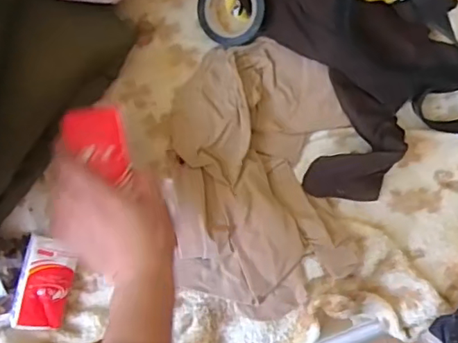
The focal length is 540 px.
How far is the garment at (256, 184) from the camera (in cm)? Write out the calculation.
Endpoints: (252, 43), (270, 319)
Real size ≈ 29.2 cm
Size in the image = √((270 − 252)² + (319 − 43)²) = 277 px
Depth = focal length × real size / size in the image = 540 × 29.2 / 277 = 56.9 cm
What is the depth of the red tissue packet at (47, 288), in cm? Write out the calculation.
Endpoints: (51, 238), (28, 330)
Real size ≈ 10.1 cm
Size in the image = √((51 − 28)² + (330 − 238)²) = 95 px
Depth = focal length × real size / size in the image = 540 × 10.1 / 95 = 57.4 cm
